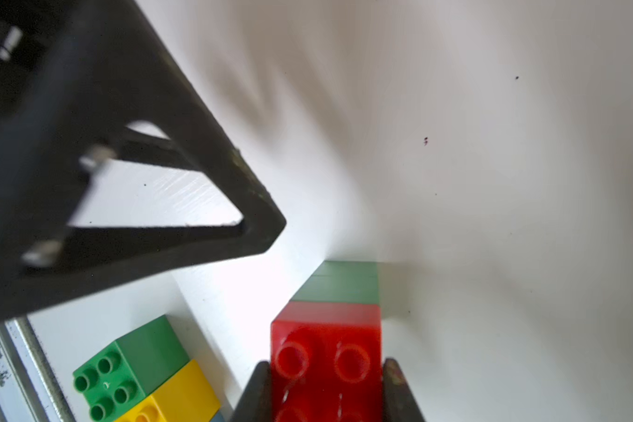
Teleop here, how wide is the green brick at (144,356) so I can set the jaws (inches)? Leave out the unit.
1.2
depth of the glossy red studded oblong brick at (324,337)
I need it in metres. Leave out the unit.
0.087
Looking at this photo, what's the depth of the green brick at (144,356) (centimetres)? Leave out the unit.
16.8
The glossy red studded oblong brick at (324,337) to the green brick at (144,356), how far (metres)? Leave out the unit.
0.133
